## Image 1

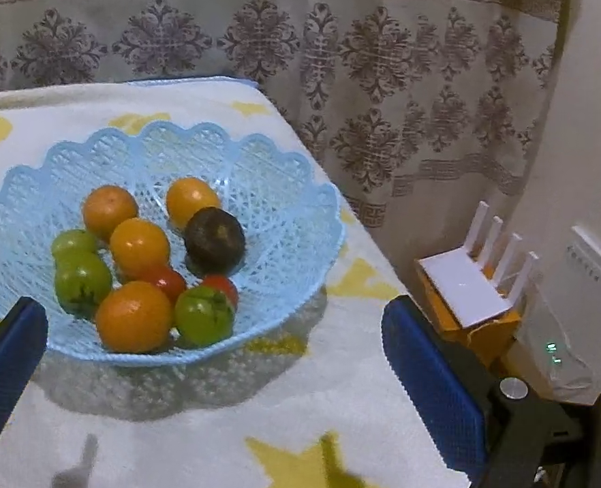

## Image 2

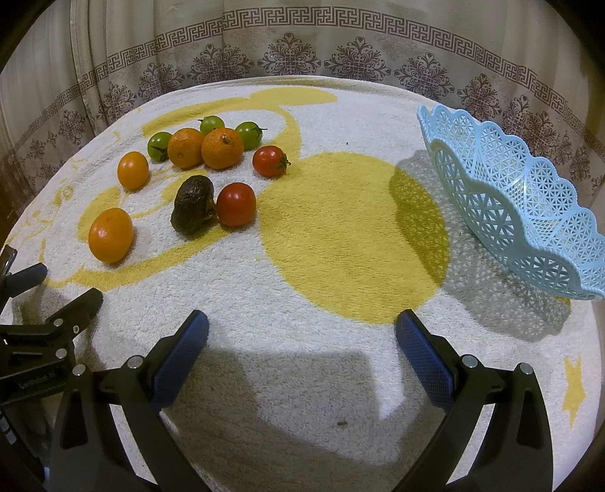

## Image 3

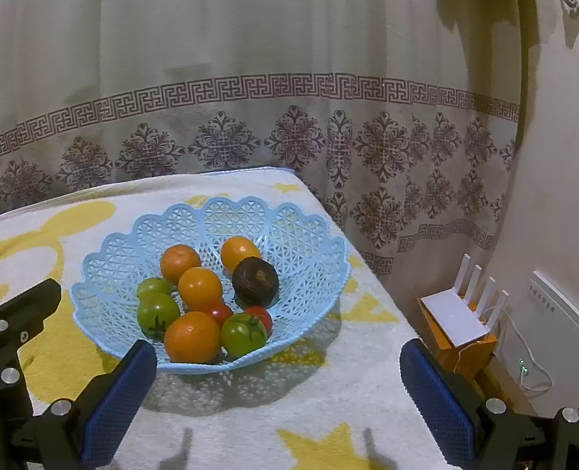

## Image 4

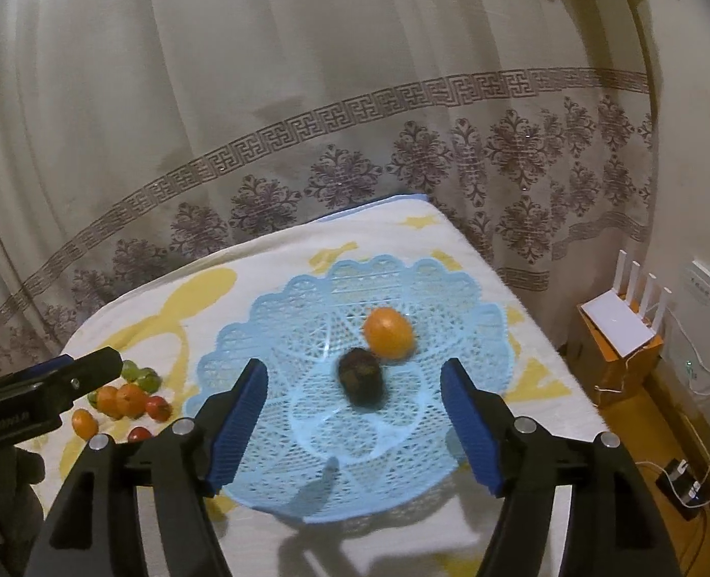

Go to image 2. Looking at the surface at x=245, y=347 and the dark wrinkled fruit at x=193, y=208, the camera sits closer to the surface at x=245, y=347.
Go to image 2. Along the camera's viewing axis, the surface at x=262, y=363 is 0.099 m out.
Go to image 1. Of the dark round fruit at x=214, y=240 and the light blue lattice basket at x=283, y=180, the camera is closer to the dark round fruit.
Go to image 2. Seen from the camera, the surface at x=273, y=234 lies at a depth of 0.146 m.
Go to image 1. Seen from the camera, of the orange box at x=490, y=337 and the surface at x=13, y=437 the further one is the orange box at x=490, y=337.
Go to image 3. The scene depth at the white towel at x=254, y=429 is 0.153 m.
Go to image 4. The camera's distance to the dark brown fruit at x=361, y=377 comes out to 0.203 m.
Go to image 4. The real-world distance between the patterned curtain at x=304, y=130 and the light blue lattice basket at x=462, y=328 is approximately 0.450 m.
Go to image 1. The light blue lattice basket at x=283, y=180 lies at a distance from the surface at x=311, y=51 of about 0.332 m.
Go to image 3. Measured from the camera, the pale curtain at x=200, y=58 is 0.500 m away.
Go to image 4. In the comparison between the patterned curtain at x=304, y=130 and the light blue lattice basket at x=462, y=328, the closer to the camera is the light blue lattice basket.
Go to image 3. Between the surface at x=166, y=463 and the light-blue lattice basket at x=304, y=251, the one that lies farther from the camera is the light-blue lattice basket at x=304, y=251.
